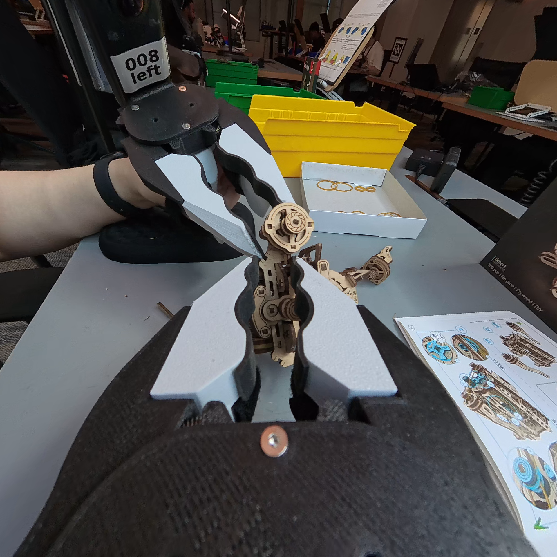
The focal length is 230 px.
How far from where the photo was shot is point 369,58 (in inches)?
135.02

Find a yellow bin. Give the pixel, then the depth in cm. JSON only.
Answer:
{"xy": [325, 135], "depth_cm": 41.8}

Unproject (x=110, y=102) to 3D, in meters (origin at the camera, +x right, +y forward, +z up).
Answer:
(-0.443, 0.616, 0.465)

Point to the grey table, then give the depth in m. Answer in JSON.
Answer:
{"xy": [105, 301], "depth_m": 0.228}

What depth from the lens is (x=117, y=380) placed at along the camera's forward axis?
2.62 inches

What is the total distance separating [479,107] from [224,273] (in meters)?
2.402

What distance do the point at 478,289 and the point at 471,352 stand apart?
0.367 feet

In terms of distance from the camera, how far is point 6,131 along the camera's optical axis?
6.561 feet

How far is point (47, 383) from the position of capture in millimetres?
173

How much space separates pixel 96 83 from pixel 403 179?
0.720 m

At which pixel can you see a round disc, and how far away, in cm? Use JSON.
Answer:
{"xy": [289, 226], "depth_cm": 13.5}

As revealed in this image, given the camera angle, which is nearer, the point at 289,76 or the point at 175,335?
the point at 175,335

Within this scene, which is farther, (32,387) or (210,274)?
(210,274)

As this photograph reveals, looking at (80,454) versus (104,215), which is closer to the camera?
(80,454)

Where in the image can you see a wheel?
(370, 268)

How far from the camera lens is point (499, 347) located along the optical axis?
8.61 inches

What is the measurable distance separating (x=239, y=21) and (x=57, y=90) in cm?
394.0

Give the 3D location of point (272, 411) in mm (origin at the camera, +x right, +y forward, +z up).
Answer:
(-5, 173, -98)

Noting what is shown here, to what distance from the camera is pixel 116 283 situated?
0.807 ft

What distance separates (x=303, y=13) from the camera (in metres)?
4.860

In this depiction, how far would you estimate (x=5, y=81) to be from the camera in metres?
0.648

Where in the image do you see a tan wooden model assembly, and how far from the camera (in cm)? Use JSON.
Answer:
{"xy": [276, 301], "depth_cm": 14.3}

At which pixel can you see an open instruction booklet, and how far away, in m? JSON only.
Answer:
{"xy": [497, 392], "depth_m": 0.183}
